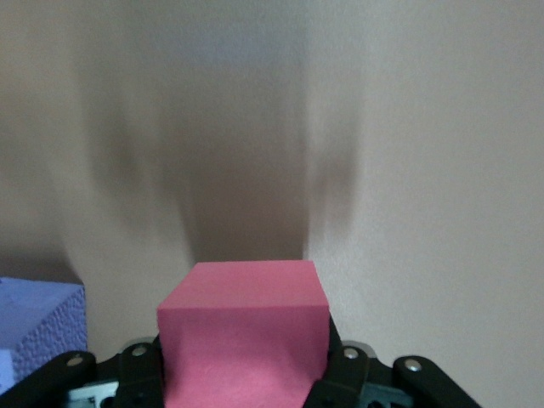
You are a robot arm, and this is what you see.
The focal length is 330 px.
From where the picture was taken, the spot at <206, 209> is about 7.4in away.
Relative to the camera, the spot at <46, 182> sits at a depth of 7.3in.
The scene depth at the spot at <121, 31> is 6.4in.
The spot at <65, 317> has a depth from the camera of 7.3in.
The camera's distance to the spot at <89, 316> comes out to 8.2in.
